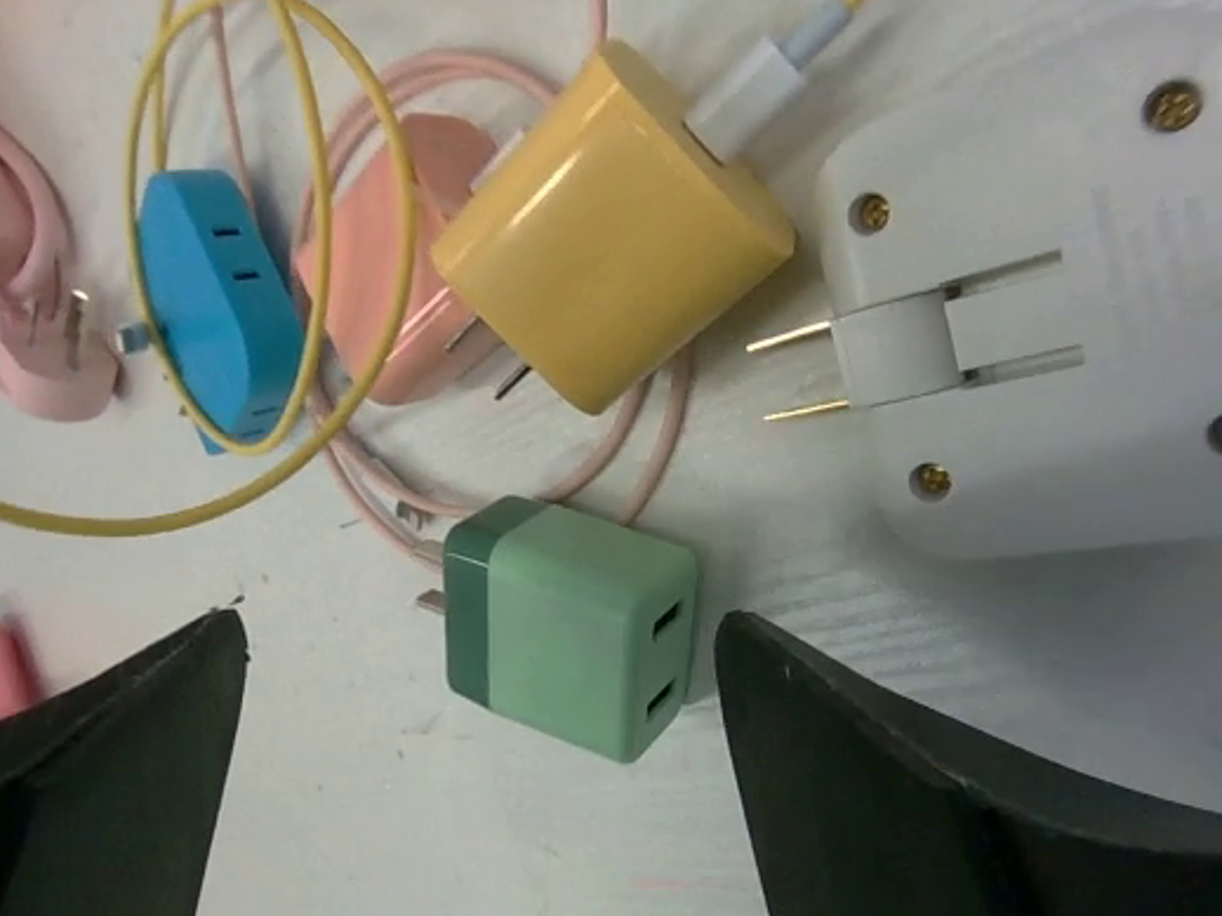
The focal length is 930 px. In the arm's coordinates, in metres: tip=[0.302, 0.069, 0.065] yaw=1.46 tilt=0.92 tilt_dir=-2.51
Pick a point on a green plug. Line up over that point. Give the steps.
Green plug: pixel (575, 627)
Spot straight below the gripper: (570, 597)
Offset right in the image ≈ 0.001 m
Offset up in the image ≈ -0.006 m
Image right, in the arm's axes = (cos(yaw), sin(yaw)) = (cos(1.46), sin(1.46)) = (0.111, 0.994)
Image up, in the arm's axes = (-sin(yaw), cos(yaw)) = (-0.994, 0.111)
Move = offset right * image right + offset up * image up = 0.001 * (0.111, 0.994) + (-0.006) * (-0.994, 0.111) = (0.006, 0.000) m
Target = tip + move = (0.302, 0.069) + (0.006, 0.000) = (0.308, 0.069) m
Distance to move = sqrt(0.006^2 + 0.000^2) = 0.006 m
Lined up to begin with (within 0.02 m)? 0.006 < 0.02, so yes
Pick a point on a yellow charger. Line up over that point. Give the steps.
Yellow charger: pixel (611, 227)
Spot straight below the gripper: (570, 597)
Offset right in the image ≈ 0.011 m
Offset up in the image ≈ 0.063 m
Image right, in the arm's axes = (cos(yaw), sin(yaw)) = (cos(1.46), sin(1.46)) = (0.111, 0.994)
Image up, in the arm's axes = (-sin(yaw), cos(yaw)) = (-0.994, 0.111)
Move = offset right * image right + offset up * image up = 0.011 * (0.111, 0.994) + 0.063 * (-0.994, 0.111) = (-0.061, 0.018) m
Target = tip + move = (0.302, 0.069) + (-0.061, 0.018) = (0.241, 0.087) m
Distance to move = sqrt((-0.061)^2 + 0.018^2) = 0.064 m
Lined up to begin with (within 0.02 m)? 0.064 >= 0.02, so no
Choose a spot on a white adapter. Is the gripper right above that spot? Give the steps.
White adapter: pixel (1034, 344)
Spot straight below the gripper: (570, 597)
Offset right in the image ≈ 0.066 m
Offset up in the image ≈ 0.047 m
Image right, in the arm's axes = (cos(yaw), sin(yaw)) = (cos(1.46), sin(1.46)) = (0.111, 0.994)
Image up, in the arm's axes = (-sin(yaw), cos(yaw)) = (-0.994, 0.111)
Move = offset right * image right + offset up * image up = 0.066 * (0.111, 0.994) + 0.047 * (-0.994, 0.111) = (-0.039, 0.071) m
Target = tip + move = (0.302, 0.069) + (-0.039, 0.071) = (0.263, 0.140) m
Distance to move = sqrt((-0.039)^2 + 0.071^2) = 0.081 m
Lined up (within 0.02 m)? 0.081 >= 0.02, so no
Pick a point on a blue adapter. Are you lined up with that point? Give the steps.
Blue adapter: pixel (217, 297)
Spot straight below the gripper: (570, 597)
Offset right in the image ≈ -0.103 m
Offset up in the image ≈ 0.052 m
Image right, in the arm's axes = (cos(yaw), sin(yaw)) = (cos(1.46), sin(1.46)) = (0.111, 0.994)
Image up, in the arm's axes = (-sin(yaw), cos(yaw)) = (-0.994, 0.111)
Move = offset right * image right + offset up * image up = -0.103 * (0.111, 0.994) + 0.052 * (-0.994, 0.111) = (-0.063, -0.097) m
Target = tip + move = (0.302, 0.069) + (-0.063, -0.097) = (0.239, -0.028) m
Distance to move = sqrt((-0.063)^2 + (-0.097)^2) = 0.116 m
Lined up (within 0.02 m)? 0.116 >= 0.02, so no
